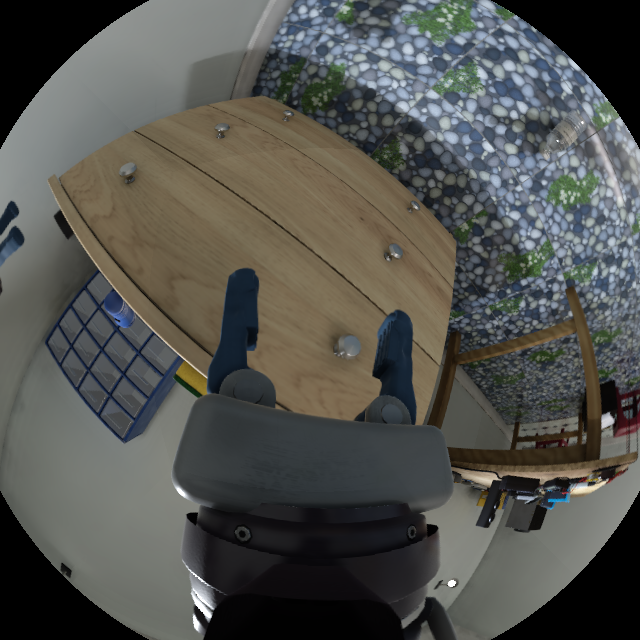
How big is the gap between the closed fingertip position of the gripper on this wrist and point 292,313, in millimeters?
162

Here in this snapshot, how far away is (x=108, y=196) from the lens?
19.3 centimetres

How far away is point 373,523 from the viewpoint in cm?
2.7

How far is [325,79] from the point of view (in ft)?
1.338

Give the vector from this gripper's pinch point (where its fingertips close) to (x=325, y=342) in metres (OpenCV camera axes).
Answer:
(0.005, 0.039, 0.166)

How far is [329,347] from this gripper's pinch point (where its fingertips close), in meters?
0.173

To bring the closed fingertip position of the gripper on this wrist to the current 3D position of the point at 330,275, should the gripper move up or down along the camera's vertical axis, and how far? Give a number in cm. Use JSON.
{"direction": "up", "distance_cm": 5.8}

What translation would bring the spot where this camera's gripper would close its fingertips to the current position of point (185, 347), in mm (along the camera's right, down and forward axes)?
(-144, 38, 78)

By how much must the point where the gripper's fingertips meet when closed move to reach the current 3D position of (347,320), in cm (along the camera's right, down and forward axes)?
(3.8, 1.0, 19.2)

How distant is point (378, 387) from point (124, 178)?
55.4 centimetres

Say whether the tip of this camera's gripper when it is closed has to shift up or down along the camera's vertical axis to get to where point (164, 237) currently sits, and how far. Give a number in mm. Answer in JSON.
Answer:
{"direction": "up", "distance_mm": 102}

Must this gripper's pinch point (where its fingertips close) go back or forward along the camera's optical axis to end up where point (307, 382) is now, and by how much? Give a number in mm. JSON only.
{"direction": "forward", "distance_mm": 139}

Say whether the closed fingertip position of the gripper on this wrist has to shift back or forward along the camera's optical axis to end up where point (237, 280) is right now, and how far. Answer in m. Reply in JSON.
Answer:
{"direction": "back", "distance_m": 0.024}

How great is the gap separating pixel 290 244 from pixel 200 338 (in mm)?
185

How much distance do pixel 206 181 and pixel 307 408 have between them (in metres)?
0.382

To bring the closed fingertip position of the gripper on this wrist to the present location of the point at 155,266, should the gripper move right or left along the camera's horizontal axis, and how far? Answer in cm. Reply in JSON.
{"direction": "left", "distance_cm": 20.9}

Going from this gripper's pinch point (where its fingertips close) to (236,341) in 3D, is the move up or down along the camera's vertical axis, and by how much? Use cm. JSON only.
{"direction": "down", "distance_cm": 1.7}

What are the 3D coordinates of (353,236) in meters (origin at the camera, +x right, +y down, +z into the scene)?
(0.061, -0.153, 0.377)

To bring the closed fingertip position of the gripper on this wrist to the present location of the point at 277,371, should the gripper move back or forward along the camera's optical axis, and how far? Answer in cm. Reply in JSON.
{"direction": "forward", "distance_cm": 12.7}

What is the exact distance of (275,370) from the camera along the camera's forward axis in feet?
0.817
